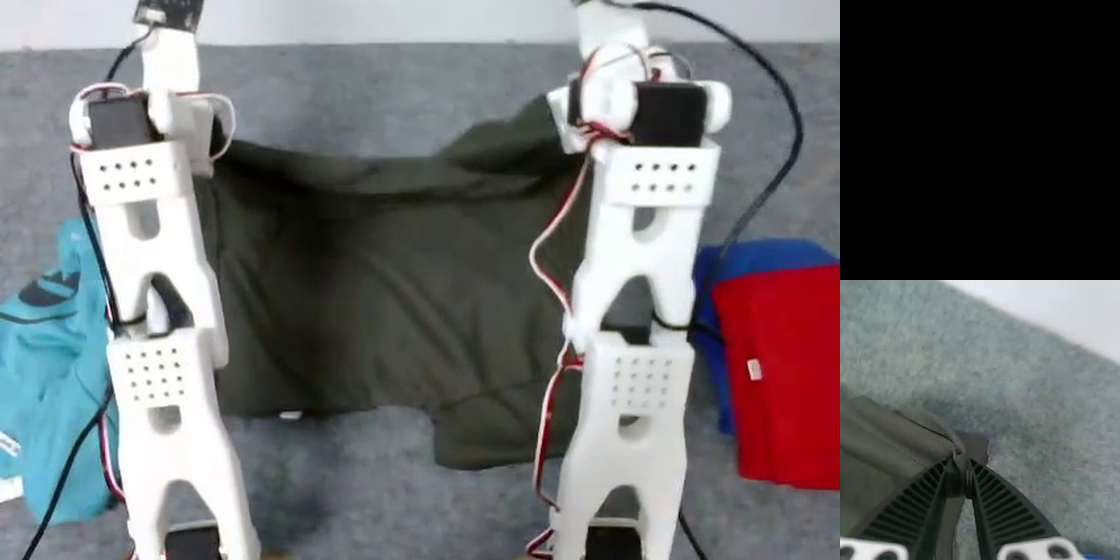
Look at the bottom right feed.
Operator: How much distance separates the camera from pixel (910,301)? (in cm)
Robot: About 30.6 cm
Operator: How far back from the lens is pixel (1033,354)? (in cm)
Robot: About 33.4 cm
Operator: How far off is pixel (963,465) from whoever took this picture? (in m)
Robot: About 0.132 m
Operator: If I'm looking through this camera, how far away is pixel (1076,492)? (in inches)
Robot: About 12.3 in
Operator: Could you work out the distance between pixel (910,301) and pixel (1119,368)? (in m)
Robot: About 0.287 m
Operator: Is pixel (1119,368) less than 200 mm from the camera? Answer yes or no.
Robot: No
